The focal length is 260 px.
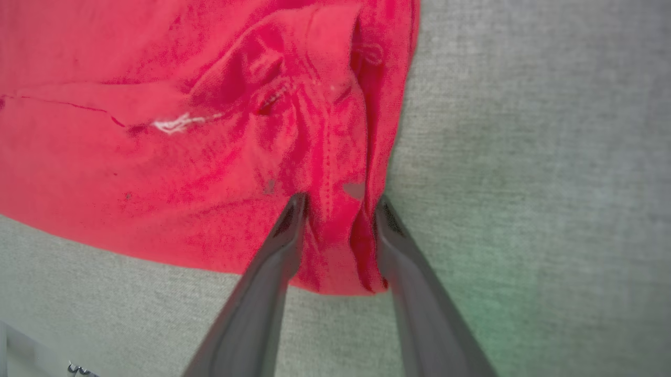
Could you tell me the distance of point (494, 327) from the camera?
0.088 m

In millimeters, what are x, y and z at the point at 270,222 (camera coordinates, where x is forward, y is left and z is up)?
(106, 26, -15)

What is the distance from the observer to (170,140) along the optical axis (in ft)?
0.359

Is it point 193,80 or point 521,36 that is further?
point 193,80

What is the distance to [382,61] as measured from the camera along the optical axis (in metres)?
0.087

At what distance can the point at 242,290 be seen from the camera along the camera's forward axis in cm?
6.7

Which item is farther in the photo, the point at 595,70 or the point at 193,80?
the point at 193,80

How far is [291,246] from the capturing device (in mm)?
80

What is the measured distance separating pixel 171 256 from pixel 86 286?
0.077 metres

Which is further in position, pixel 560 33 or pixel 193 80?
pixel 193 80

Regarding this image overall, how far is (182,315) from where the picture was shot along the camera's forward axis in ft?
0.414

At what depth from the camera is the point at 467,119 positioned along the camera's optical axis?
83 mm

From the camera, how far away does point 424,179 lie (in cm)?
8.8

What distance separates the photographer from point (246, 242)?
0.361 ft

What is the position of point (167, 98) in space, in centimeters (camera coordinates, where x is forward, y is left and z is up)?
(10.3, 6.9, 3.6)

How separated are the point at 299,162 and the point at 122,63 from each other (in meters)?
0.100

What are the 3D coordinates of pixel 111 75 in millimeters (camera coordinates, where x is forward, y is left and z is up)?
(119, 107, 53)

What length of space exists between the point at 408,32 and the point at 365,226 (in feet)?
0.225

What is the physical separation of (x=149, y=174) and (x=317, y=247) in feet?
0.282

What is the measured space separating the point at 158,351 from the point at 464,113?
0.628 ft

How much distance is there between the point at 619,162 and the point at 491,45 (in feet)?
0.174
